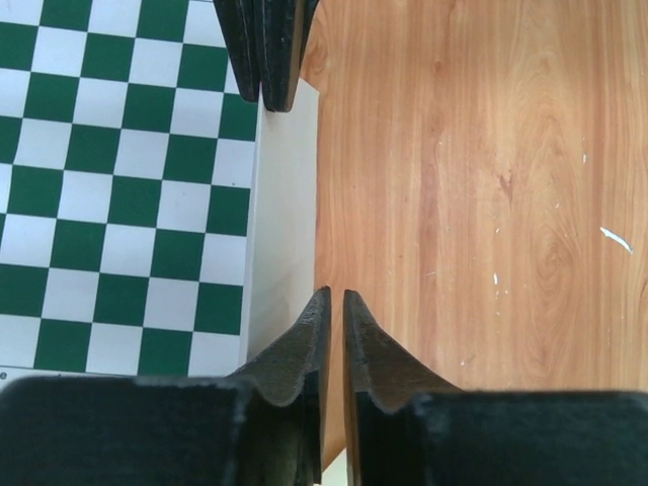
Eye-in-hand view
The real-world distance between the spot at pixel (352,39) and the spot at pixel (105,224) is approximately 24.1 centimetres.
In this image, the depth of the spot at pixel (419,376) is roughly 8.0 centimetres.
Of the spot at pixel (234,24) and the spot at pixel (105,224), the one nearer the lens is the spot at pixel (234,24).
Seen from the camera, the spot at pixel (624,282) lies at a depth of 34.1 centimetres.
Seen from the camera, the spot at pixel (507,351) lies at a depth of 33.4 centimetres.
As the crow flies, the spot at pixel (106,101) to the spot at pixel (234,24) is 28.9 centimetres.
The camera sees the spot at pixel (352,39) at a depth of 35.4 centimetres.
The spot at pixel (106,101) sits 34.3 centimetres from the camera.
